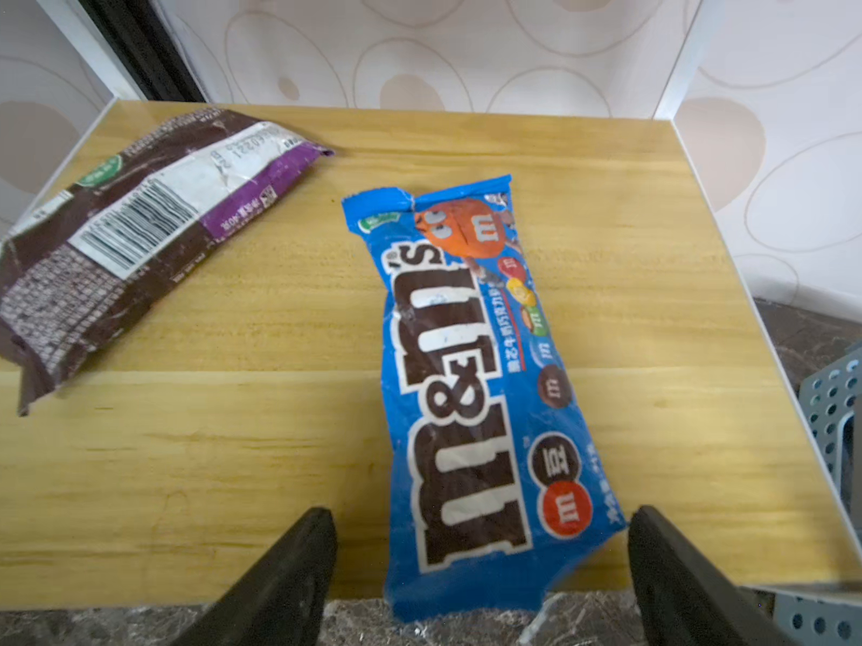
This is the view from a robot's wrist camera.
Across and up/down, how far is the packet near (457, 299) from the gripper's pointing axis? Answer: left by 0.5 centimetres; up by 4.6 centimetres
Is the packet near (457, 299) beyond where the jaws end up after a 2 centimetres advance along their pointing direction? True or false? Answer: true
